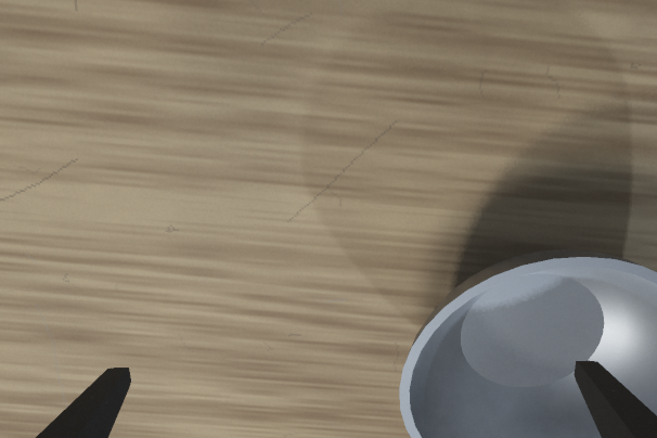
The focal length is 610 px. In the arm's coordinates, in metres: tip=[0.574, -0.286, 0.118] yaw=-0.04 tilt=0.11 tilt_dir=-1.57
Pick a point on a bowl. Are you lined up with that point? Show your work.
Bowl: at (524, 355)
Where the gripper would land: (349, 220)
Gap right in the image: about 0.058 m
Gap up in the image: about -0.052 m
Image right, in the arm's axes = (cos(yaw), sin(yaw)) = (cos(-0.04), sin(-0.04)) = (0.999, -0.040)
Image up, in the arm's axes = (-sin(yaw), cos(yaw)) = (0.040, 0.999)
Move = gap right * image right + gap up * image up = 0.058 * (0.999, -0.040) + (-0.052) * (0.040, 0.999) = (0.056, -0.054) m
Target = tip + move = (0.574, -0.286) + (0.056, -0.054) = (0.630, -0.340) m
Length of the move = sqrt(0.056^2 + (-0.054)^2) = 0.078 m
Lined up (within 0.02 m)? 0.078 >= 0.02, so no
